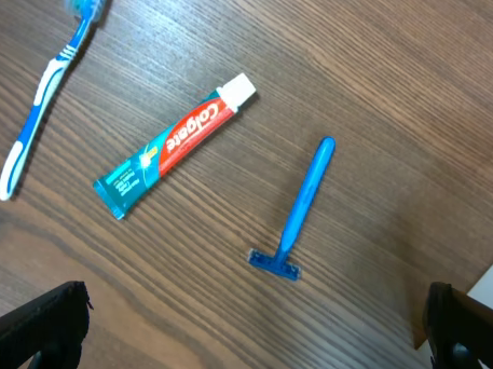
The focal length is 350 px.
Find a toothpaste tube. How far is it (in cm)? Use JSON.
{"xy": [122, 187], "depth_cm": 26.3}
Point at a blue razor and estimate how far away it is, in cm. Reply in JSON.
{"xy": [275, 264], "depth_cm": 26.8}
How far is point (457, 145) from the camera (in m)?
0.267
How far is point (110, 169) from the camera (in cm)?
27.1
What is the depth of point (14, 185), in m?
0.270
